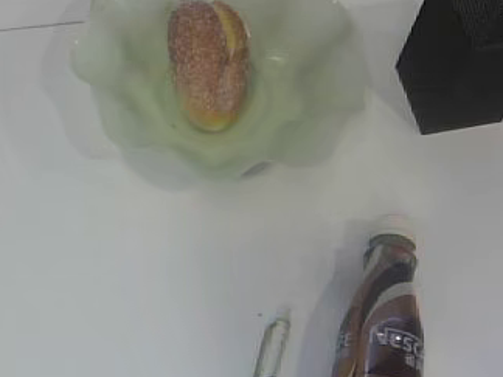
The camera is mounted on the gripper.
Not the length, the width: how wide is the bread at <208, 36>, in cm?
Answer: About 5.7 centimeters.
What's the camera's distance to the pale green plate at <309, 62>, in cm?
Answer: About 61.4 centimeters.
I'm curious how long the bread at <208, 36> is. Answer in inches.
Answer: About 3.8 inches.
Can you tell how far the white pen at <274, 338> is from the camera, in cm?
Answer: About 53.1 centimeters.
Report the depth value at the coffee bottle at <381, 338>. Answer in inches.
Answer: About 19.1 inches.
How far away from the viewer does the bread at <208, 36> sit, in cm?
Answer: About 56.4 centimeters.
